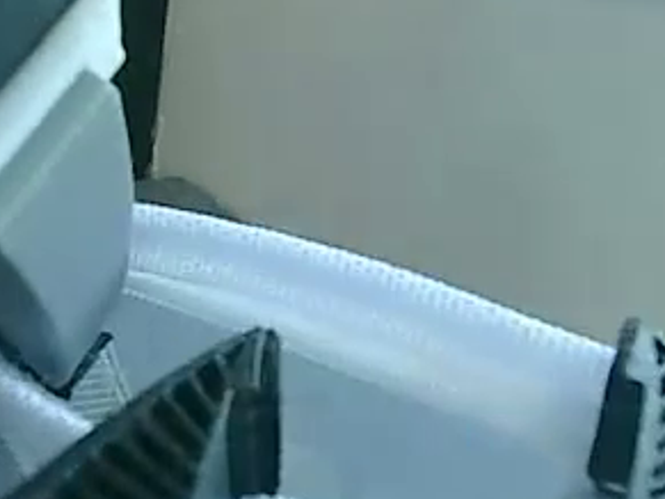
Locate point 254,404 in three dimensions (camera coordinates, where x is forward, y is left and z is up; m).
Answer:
(0.117, 0.009, -0.017)

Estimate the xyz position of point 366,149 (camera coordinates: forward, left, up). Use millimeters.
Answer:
(604, -20, 59)

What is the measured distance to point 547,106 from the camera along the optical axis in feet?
1.657

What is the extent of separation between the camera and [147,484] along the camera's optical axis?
9.9 centimetres

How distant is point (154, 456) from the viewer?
0.334ft

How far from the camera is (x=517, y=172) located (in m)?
0.528

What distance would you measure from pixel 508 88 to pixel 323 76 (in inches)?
5.47

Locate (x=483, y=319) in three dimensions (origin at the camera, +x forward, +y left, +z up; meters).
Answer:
(0.141, -0.021, -0.009)

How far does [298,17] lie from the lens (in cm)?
62.2

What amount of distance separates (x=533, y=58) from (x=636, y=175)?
3.06 inches

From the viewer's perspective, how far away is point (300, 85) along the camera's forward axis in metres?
0.635

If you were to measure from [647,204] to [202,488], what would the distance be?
0.411 m

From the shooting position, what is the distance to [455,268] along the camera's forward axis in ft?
1.887

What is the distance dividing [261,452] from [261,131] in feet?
1.841

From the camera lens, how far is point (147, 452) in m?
0.102

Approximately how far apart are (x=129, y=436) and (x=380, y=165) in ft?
1.647

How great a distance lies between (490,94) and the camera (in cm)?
52.9
